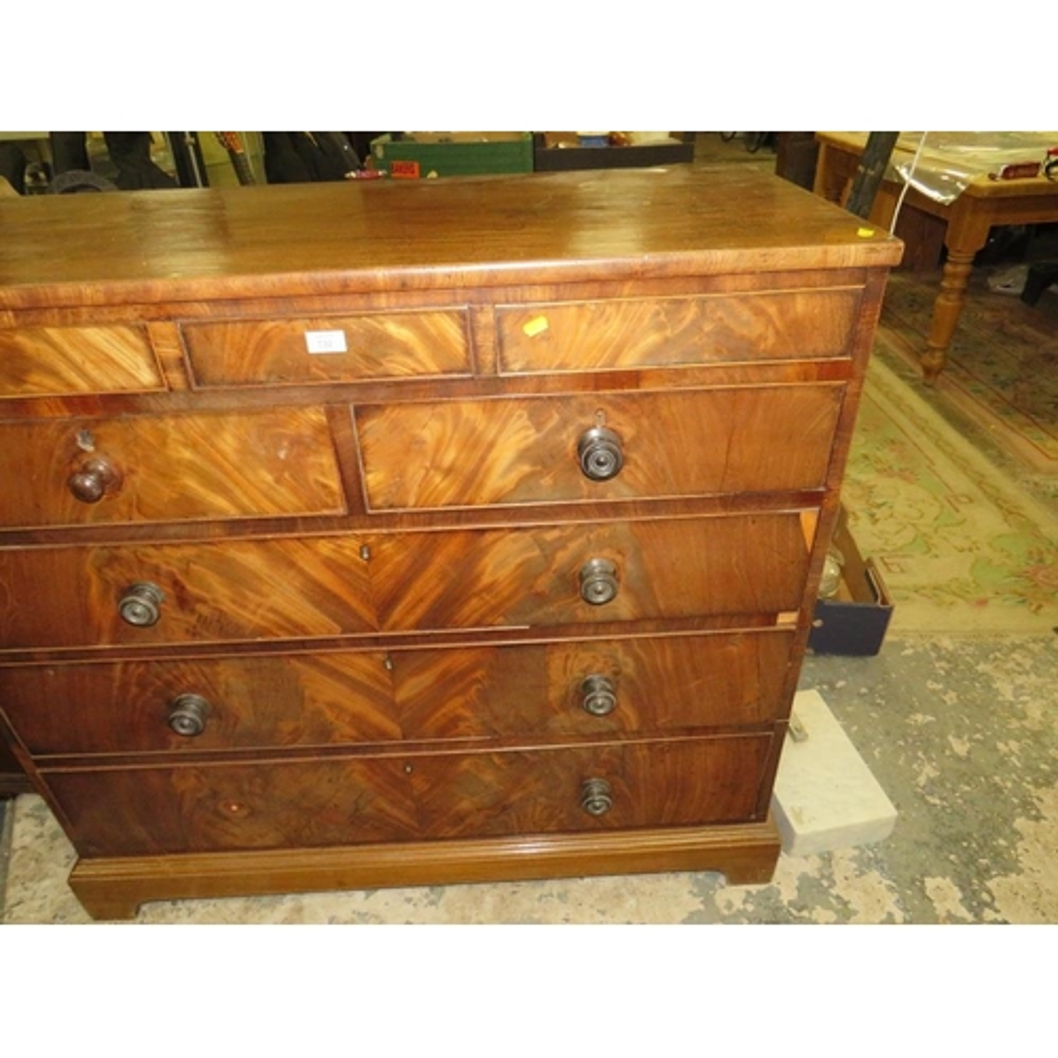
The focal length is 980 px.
Of the pair the wooden table leg @ 953,286 and the white block on floor, the one farther out is the wooden table leg.
The straight-line distance between the white block on floor @ 826,788 and the wooden table leg @ 953,286 is 1.80 m.
From the lens, the point at 1031,453 is about 2.79 m away.
